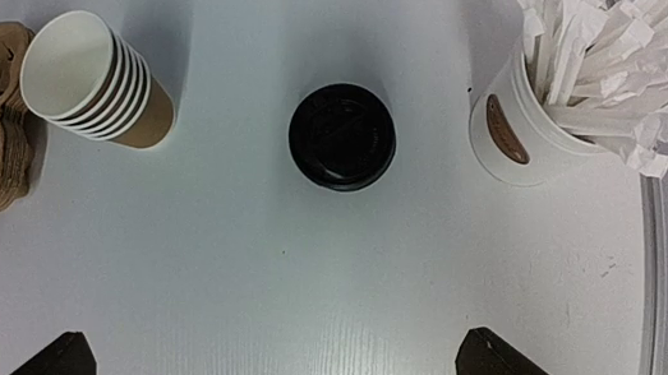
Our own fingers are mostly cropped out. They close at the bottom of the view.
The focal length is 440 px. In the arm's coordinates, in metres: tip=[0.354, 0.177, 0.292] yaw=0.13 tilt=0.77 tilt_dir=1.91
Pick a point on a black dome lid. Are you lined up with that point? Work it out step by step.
Black dome lid: pixel (342, 137)
Going straight down, the gripper lands at: (342, 289)
Offset right in the image: about 0.009 m
Offset up in the image: about 0.127 m
Image right, in the arm's axes = (cos(yaw), sin(yaw)) = (cos(0.13), sin(0.13)) = (0.992, 0.130)
Image up, in the arm's axes = (-sin(yaw), cos(yaw)) = (-0.130, 0.992)
Move = offset right * image right + offset up * image up = 0.009 * (0.992, 0.130) + 0.127 * (-0.130, 0.992) = (-0.008, 0.127) m
Target = tip + move = (0.354, 0.177) + (-0.008, 0.127) = (0.346, 0.304) m
Length of the move = sqrt((-0.008)^2 + 0.127^2) = 0.127 m
Lined up (within 0.02 m)? 0.127 >= 0.02, so no
